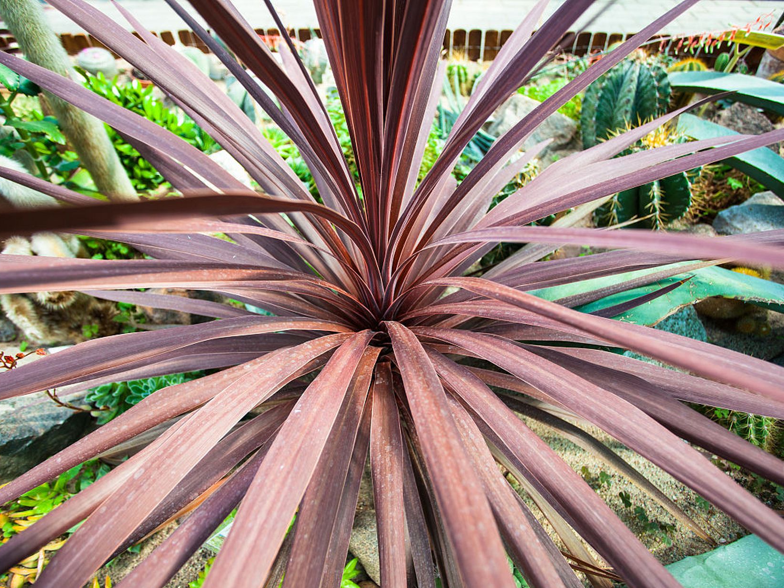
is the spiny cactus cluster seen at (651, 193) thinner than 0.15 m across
no
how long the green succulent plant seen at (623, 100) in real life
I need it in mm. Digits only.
281
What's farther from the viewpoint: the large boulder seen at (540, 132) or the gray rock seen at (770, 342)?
large boulder
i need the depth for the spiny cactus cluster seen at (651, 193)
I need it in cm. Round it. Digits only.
125
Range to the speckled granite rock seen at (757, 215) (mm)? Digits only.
1416
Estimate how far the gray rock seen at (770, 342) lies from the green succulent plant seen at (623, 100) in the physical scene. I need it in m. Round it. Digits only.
0.72
